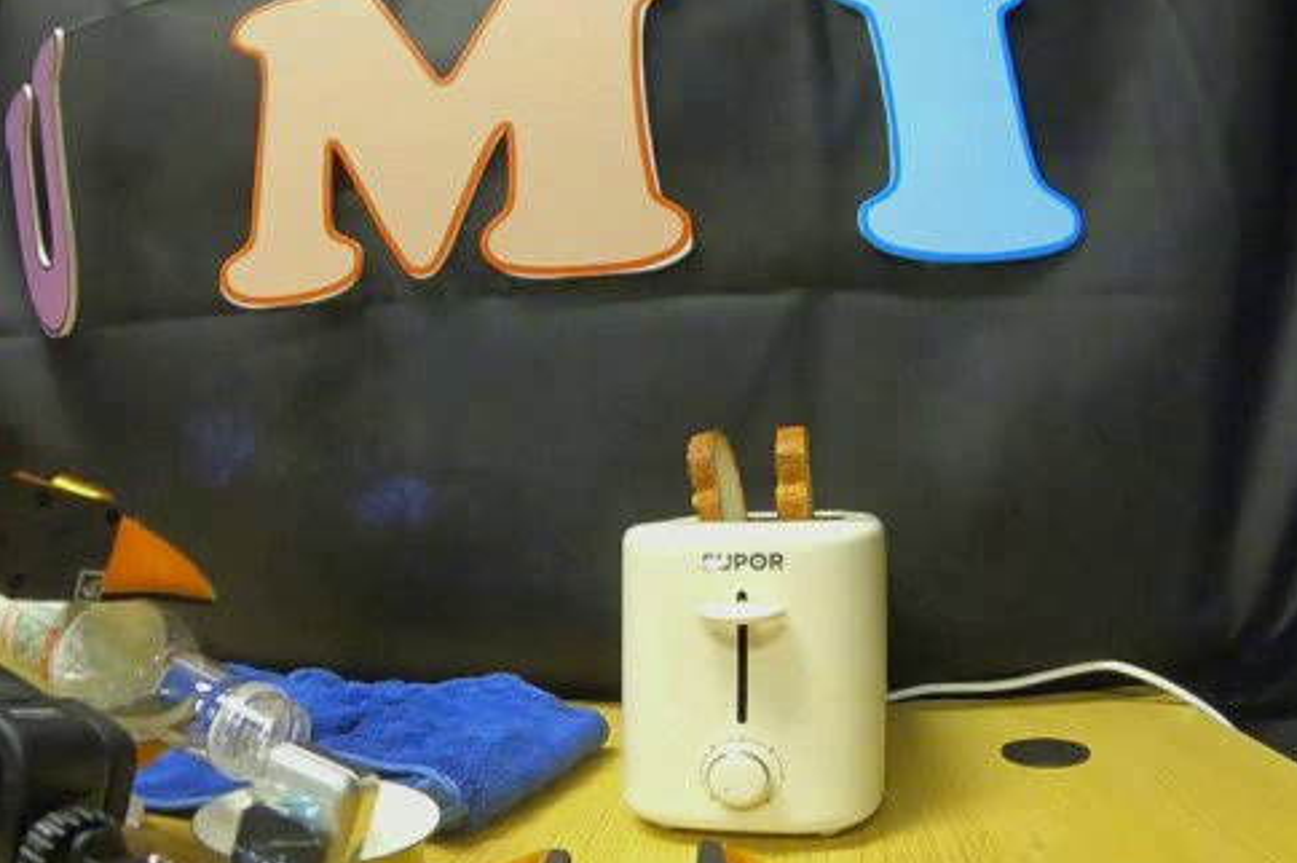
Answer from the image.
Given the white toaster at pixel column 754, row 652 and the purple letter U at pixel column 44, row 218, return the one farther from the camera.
the purple letter U

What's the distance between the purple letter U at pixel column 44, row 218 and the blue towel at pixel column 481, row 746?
~70.1 cm

